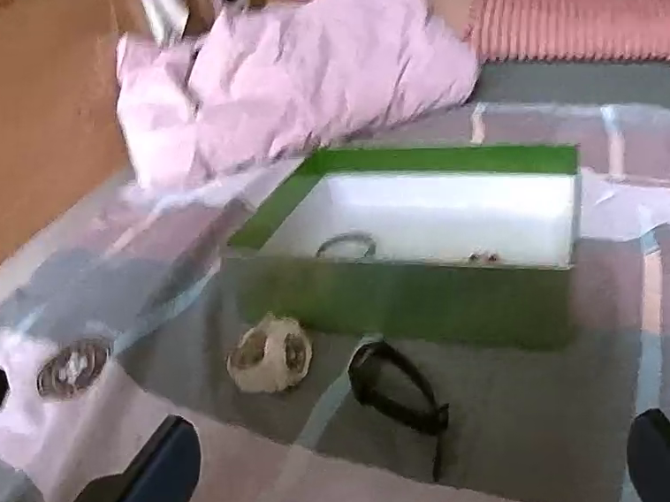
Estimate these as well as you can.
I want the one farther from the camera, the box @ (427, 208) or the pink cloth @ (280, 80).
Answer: the pink cloth
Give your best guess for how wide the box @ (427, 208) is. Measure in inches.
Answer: 11.7 inches
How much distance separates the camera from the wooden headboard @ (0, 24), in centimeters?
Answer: 50.0 centimeters
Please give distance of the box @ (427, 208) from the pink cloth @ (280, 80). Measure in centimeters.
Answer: 32.2 centimeters
